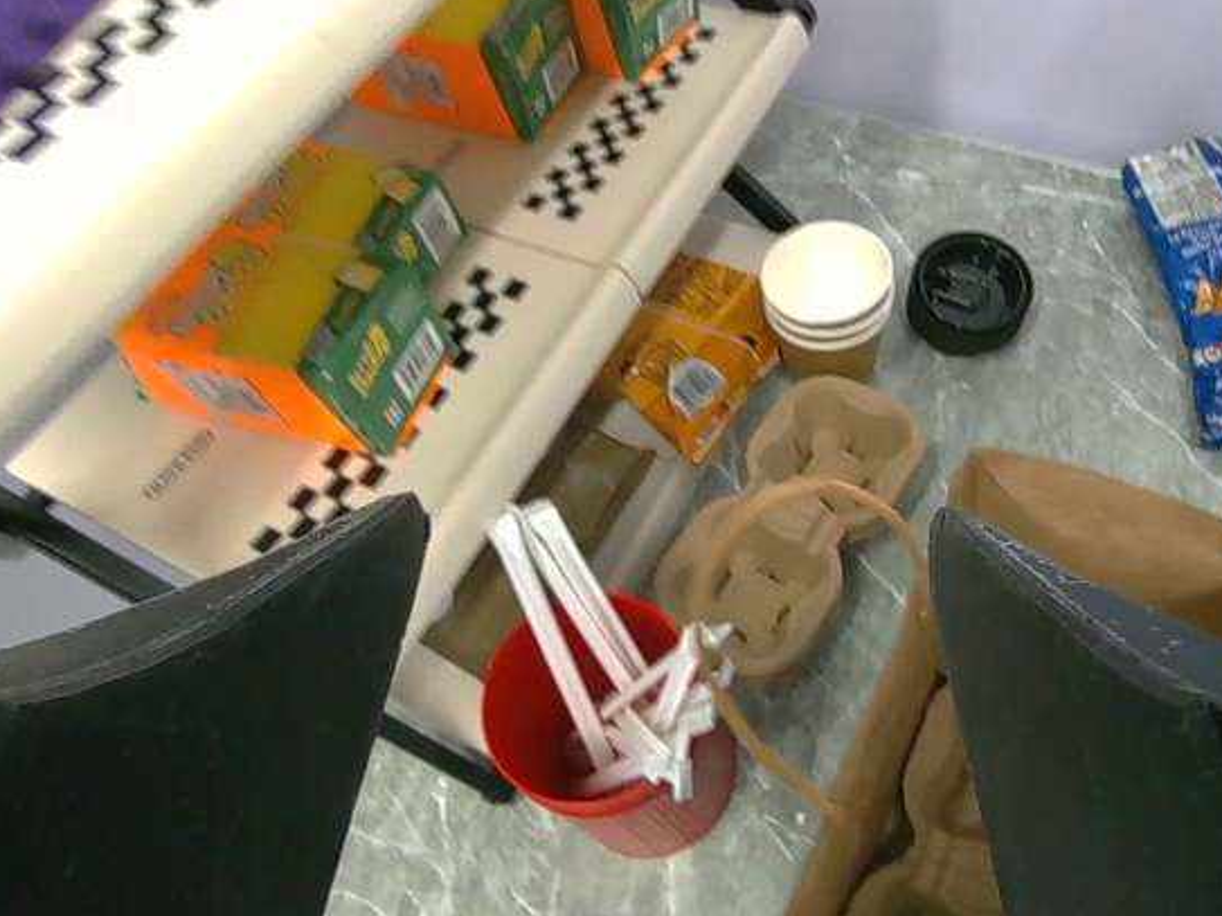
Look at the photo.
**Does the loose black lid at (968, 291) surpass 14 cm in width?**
no

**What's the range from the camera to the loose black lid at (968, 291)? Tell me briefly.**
Estimated at 67.4 cm.

